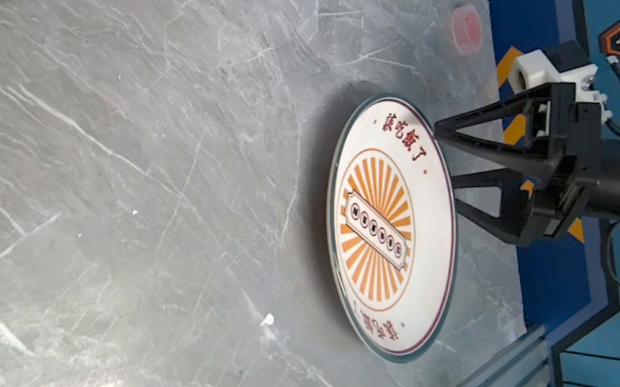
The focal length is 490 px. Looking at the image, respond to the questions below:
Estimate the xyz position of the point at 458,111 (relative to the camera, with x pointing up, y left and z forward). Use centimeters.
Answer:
(8.3, -14.5, 61.4)

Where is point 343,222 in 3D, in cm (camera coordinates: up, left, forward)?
(-2.0, -2.0, 41.0)

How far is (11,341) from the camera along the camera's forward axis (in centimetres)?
19.5

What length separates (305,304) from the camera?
0.376m

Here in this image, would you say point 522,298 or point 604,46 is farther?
point 522,298

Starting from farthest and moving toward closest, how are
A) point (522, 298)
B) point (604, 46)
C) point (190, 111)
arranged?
point (522, 298) → point (604, 46) → point (190, 111)

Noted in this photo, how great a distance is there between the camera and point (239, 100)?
1.089 ft

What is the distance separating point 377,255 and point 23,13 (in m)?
0.336

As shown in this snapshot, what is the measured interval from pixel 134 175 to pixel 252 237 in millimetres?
101

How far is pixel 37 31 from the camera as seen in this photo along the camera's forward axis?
214 millimetres

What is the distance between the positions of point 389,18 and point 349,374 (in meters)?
0.301

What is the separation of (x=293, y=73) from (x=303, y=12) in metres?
0.050

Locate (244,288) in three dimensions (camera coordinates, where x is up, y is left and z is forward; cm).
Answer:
(-5.7, 4.4, 32.4)

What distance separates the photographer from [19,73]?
0.205 metres

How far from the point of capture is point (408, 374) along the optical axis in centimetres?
49.1

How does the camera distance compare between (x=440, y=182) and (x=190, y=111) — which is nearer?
(x=190, y=111)

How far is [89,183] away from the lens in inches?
9.21

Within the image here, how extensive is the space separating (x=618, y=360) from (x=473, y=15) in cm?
42.2

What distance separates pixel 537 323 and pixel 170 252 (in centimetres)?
61.9

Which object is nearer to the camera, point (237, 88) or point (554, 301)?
point (237, 88)

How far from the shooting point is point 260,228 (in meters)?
0.341

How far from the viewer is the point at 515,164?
42.2cm

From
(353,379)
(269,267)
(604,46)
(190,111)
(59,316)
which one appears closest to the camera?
(59,316)
